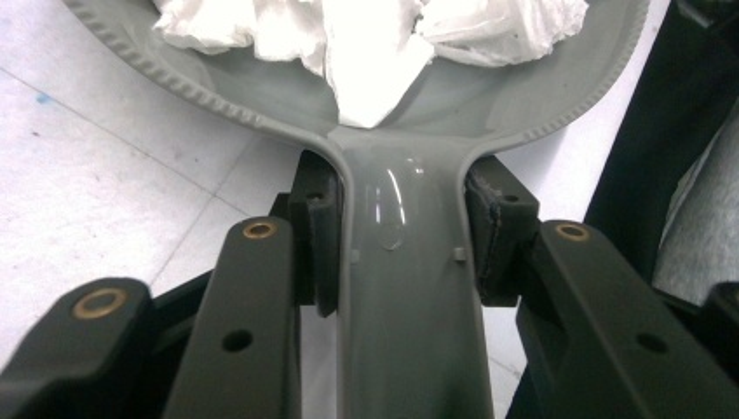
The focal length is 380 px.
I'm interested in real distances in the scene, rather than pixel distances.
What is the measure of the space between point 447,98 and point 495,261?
0.061 meters

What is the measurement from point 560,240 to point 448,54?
72 millimetres

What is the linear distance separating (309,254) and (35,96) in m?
0.086

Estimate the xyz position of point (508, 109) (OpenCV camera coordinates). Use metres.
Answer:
(0.042, -0.030, 0.112)

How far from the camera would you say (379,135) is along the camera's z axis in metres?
0.103

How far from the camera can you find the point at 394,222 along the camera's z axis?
3.39 inches

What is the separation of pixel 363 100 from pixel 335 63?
0.041 feet

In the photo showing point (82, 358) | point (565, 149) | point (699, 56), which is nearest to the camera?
point (82, 358)

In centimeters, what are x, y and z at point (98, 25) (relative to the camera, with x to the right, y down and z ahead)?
(-5.5, -3.7, 7.6)

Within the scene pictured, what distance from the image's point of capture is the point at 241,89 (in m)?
0.102

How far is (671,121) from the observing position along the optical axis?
21.0 centimetres

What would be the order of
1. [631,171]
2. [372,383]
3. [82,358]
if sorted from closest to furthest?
[82,358], [372,383], [631,171]

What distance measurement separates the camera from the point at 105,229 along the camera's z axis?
3.73 inches

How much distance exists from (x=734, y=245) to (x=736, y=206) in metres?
0.021

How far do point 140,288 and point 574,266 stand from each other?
0.231 feet

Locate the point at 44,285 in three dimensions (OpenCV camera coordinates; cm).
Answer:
(-7.7, 1.8, 8.9)

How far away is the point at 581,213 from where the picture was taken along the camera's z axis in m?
0.127

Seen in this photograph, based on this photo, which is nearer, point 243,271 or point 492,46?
point 243,271

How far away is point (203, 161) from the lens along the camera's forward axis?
0.340ft

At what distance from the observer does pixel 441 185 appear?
9.0 centimetres

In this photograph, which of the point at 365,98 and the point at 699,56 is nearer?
the point at 365,98

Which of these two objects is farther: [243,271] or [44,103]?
[44,103]

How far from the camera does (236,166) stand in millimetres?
106
